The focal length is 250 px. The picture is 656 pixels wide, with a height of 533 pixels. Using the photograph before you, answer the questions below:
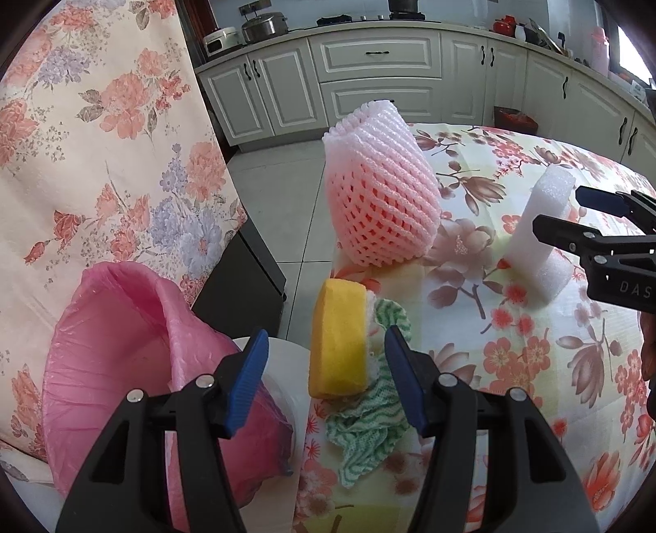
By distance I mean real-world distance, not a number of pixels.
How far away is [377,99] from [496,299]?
151.5 centimetres

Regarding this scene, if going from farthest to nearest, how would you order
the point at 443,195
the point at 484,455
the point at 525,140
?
the point at 525,140
the point at 443,195
the point at 484,455

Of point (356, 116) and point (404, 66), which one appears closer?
point (356, 116)

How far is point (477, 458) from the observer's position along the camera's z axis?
0.10 m

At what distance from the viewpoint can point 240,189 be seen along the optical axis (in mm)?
1431

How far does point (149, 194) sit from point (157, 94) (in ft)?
0.59

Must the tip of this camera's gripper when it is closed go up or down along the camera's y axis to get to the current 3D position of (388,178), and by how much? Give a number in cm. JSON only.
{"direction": "up", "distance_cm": 8.4}

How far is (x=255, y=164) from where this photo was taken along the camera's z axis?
156.1 centimetres

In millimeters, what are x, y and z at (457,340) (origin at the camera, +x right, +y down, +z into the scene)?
(91, 49, 155)

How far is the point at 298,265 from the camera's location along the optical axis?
1002 mm

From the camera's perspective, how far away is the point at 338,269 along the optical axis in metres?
0.21

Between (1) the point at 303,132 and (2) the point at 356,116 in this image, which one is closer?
(2) the point at 356,116

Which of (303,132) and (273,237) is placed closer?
(273,237)

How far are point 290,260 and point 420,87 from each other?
125.0 centimetres

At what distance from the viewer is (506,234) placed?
0.19m

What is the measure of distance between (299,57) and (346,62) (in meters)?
0.28

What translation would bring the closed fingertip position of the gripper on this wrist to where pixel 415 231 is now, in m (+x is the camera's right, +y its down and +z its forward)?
(0.059, -0.060, 0.027)

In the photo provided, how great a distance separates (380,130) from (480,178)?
19.1cm

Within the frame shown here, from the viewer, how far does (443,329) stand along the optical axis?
0.531 feet

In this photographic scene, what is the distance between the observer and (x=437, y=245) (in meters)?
0.20

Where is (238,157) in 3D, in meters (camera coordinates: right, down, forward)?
(-0.671, -0.859, 1.707)

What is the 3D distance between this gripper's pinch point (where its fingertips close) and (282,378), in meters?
0.20

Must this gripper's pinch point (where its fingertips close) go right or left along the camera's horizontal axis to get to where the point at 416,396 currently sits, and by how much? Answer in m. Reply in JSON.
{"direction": "right", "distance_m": 0.029}

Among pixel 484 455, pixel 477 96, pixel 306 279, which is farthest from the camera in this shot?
pixel 477 96

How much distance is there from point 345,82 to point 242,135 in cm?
81.7

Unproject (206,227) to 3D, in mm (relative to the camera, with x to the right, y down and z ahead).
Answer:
(-233, -83, 449)

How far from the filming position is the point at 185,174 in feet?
1.24
